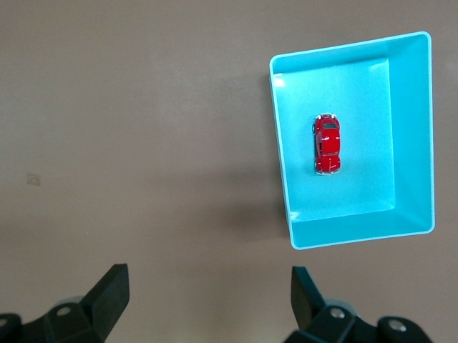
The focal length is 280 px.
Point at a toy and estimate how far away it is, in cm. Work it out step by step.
Location: (326, 126)
Opposite edges: (325, 113), (328, 174)
Apparent span = √((328 − 325)² + (174 − 113)²) = 61 px
True span ≈ 11.3 cm
Depth = focal length × true span / apparent span = 280 × 11.3 / 61 = 51.9 cm
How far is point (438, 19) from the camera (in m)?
0.493
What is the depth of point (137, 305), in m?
0.614
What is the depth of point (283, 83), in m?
0.519
